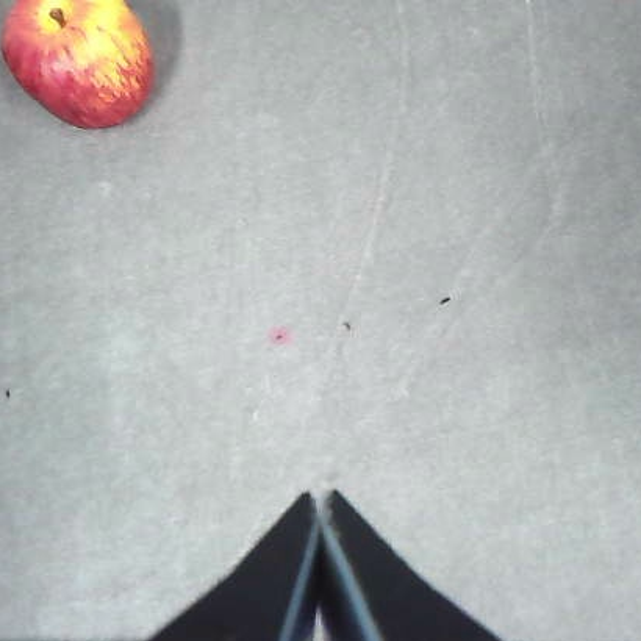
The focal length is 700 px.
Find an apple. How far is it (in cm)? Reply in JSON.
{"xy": [80, 58], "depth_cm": 35.7}
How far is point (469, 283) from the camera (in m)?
0.363
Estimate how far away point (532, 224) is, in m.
0.363
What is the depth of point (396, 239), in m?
0.374
